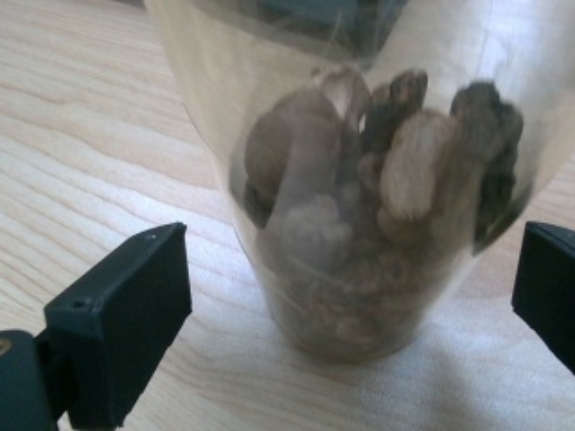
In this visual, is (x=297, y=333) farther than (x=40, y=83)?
No

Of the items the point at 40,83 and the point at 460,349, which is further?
the point at 40,83

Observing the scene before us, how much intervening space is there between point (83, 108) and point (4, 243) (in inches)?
2.86

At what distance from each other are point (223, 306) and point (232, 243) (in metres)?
0.024

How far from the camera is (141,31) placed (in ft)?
0.734

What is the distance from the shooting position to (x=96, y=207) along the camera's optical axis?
163 millimetres

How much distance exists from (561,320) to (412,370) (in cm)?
5.4

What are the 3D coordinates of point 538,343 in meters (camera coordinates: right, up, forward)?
(0.081, -0.042, 0.120)

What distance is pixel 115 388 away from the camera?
6.7 cm

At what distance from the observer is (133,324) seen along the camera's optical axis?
73 millimetres

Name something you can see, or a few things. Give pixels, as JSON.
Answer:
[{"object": "glass jar", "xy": [362, 205]}]

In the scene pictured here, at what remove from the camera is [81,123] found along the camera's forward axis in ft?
0.621

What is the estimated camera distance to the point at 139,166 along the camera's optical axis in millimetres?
173

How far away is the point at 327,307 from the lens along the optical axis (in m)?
0.094

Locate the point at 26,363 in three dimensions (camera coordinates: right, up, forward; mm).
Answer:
(-36, -21, 58)

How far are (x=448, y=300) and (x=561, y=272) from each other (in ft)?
0.188

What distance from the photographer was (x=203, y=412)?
0.395 feet

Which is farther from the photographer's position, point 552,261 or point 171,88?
point 171,88
